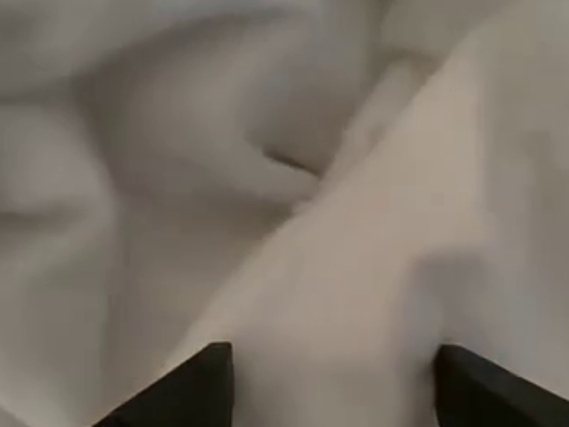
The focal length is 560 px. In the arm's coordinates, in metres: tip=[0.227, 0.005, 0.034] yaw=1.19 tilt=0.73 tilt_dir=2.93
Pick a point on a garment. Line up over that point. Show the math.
Garment: pixel (333, 360)
Going straight down, the gripper lands at: (341, 370)
Offset right in the picture ≈ -0.001 m
Offset up in the picture ≈ 0.000 m
Picture right, in the arm's axes = (cos(yaw), sin(yaw)) = (cos(1.19), sin(1.19)) = (0.372, 0.928)
Picture up, in the arm's axes = (-sin(yaw), cos(yaw)) = (-0.928, 0.372)
Move = offset right * picture right + offset up * picture up = -0.001 * (0.372, 0.928) + 0.000 * (-0.928, 0.372) = (0.000, -0.001) m
Goal = tip + move = (0.227, 0.005) + (0.000, -0.001) = (0.227, 0.004) m
Length of the move = sqrt(0.000^2 + (-0.001)^2) = 0.001 m
Lined up before the move (within 0.02 m)? 0.001 < 0.02, so yes
